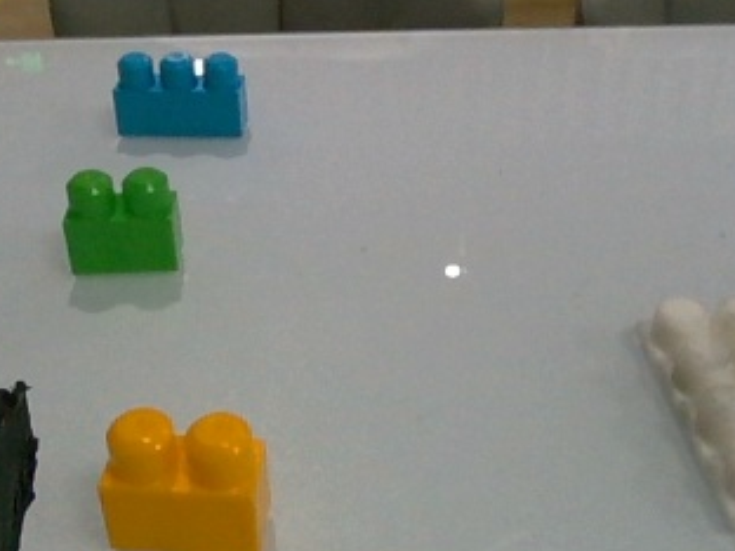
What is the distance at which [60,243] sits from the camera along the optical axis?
22.95 inches

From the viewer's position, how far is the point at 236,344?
0.508 meters

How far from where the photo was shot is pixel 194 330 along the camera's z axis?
0.517 meters

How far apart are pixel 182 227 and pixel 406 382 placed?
0.647ft

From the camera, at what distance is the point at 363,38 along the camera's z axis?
86.8cm

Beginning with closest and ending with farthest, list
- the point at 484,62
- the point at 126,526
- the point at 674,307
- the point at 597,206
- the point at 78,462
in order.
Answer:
the point at 126,526 → the point at 78,462 → the point at 674,307 → the point at 597,206 → the point at 484,62

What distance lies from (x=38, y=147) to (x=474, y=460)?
16.62 inches

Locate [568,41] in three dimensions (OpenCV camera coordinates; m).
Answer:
(0.185, -0.216, 0.860)

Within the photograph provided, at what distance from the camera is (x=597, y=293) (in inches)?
21.62

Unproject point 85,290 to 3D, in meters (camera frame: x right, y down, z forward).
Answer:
(-0.165, 0.009, 0.545)

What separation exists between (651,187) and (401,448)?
30.3cm

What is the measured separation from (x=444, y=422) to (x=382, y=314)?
0.290 feet

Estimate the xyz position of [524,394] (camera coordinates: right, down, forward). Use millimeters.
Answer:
(76, 57, 478)

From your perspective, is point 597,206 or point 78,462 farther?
point 597,206

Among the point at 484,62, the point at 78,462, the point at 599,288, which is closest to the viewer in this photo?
the point at 78,462

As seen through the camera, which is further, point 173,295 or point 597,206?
point 597,206

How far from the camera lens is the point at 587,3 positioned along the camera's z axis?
3.122 ft

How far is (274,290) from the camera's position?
1.797 ft

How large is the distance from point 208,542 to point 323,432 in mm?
87

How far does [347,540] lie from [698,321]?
0.683 feet

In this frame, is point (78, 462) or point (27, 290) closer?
point (78, 462)

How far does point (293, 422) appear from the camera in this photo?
461mm

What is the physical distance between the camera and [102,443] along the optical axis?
1.461 ft
